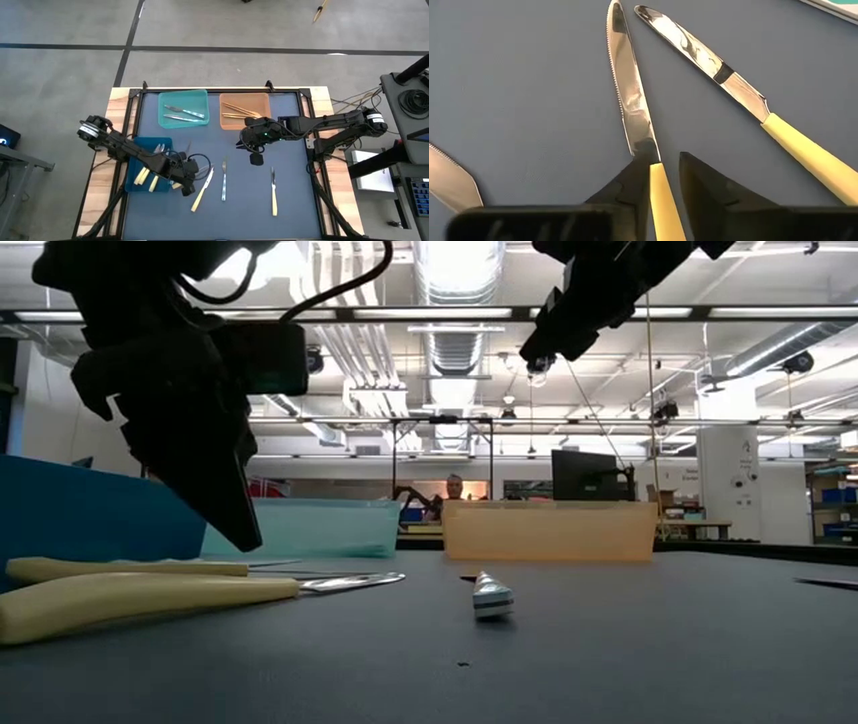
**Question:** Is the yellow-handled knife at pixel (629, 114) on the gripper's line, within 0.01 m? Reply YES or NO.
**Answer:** NO

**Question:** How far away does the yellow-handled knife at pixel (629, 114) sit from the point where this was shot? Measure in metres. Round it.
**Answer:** 0.12 m

